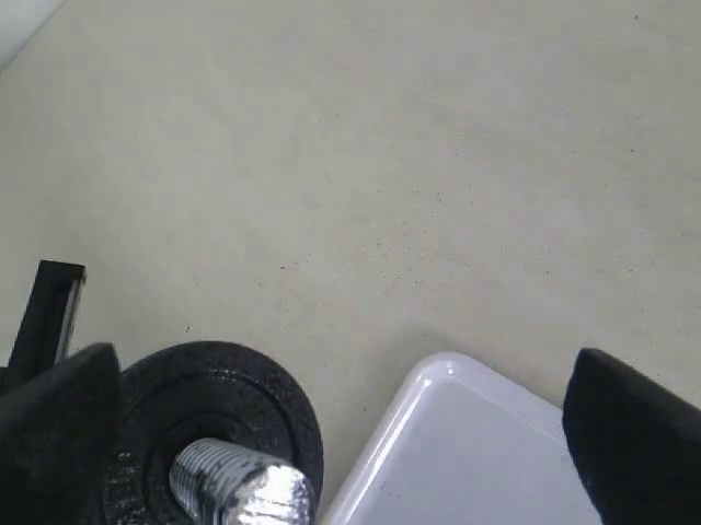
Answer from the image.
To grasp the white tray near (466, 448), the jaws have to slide right.
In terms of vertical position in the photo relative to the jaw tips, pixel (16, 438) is further down.
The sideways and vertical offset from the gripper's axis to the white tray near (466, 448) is 7.6 centimeters to the right and 16.9 centimeters down.
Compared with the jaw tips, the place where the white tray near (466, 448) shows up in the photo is lower.
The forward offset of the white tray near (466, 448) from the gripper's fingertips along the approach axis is 17.0 centimeters.
